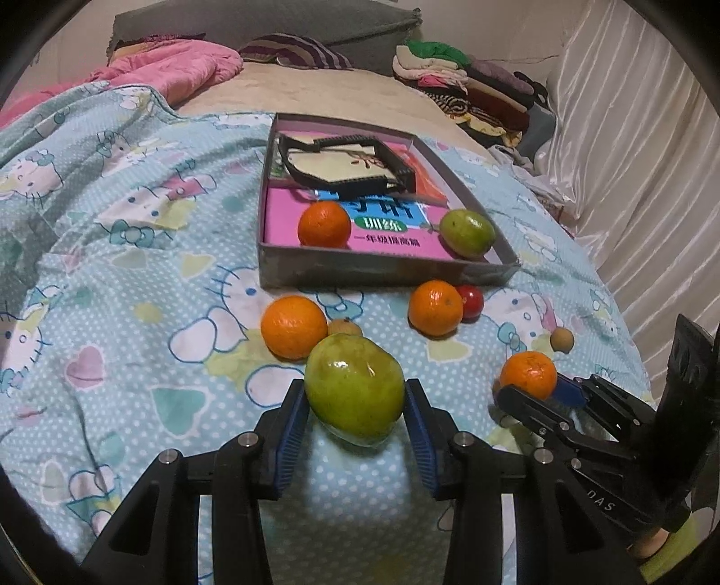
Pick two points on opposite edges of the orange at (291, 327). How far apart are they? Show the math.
Real size ≈ 3.6 cm
Opposite edges: (270, 350), (314, 303)
Size in pixels = √((314 - 270)² + (350 - 303)²) = 64 px
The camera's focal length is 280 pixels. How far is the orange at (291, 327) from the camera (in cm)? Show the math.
Depth = focal length · real size / size in pixels = 280 · 3.6 / 64 = 15.8 cm
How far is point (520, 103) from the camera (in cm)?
117.2
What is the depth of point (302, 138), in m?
0.311
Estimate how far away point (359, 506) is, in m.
0.112
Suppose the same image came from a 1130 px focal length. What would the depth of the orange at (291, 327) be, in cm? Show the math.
Depth = focal length · real size / size in pixels = 1130 · 3.6 / 64 = 63.6 cm
